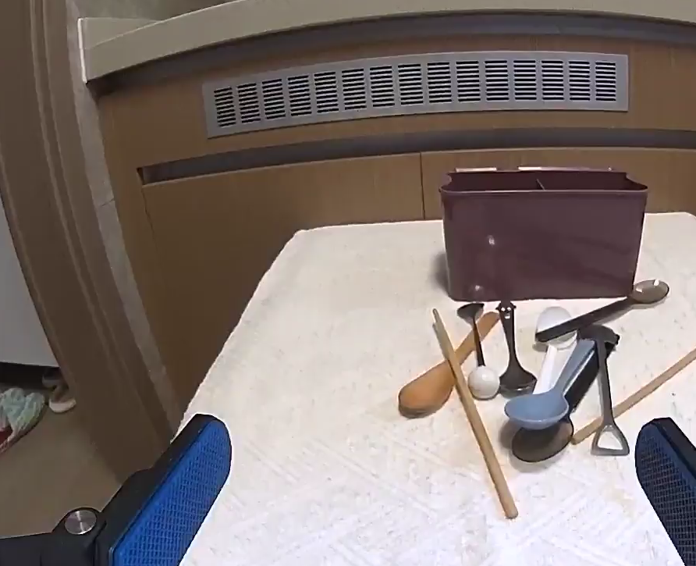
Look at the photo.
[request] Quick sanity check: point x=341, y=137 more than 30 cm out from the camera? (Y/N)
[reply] Y
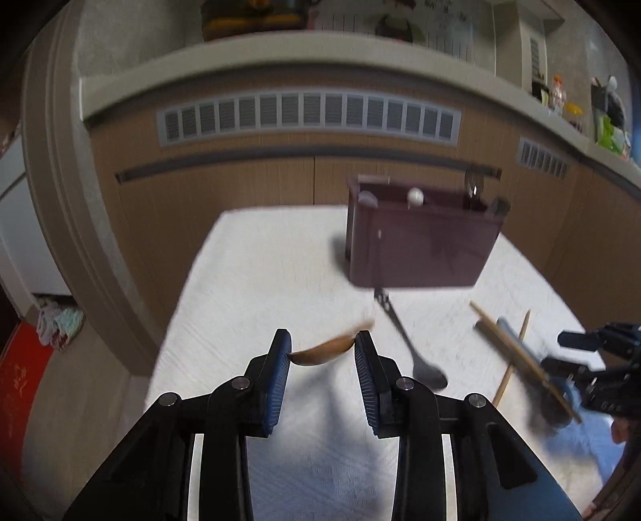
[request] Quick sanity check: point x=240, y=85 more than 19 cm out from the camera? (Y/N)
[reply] Y
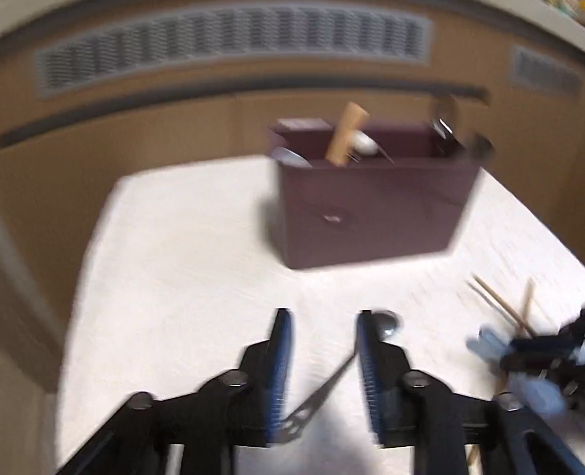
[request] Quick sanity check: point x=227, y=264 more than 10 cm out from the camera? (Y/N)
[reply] Y
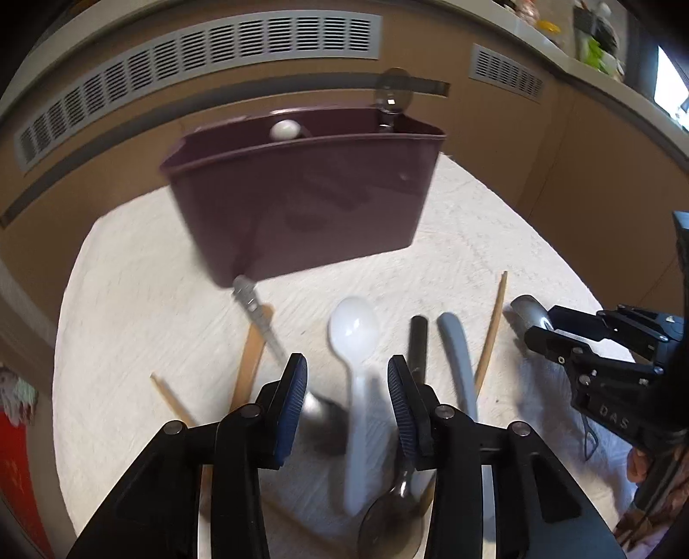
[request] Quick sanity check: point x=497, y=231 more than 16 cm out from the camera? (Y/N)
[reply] Y
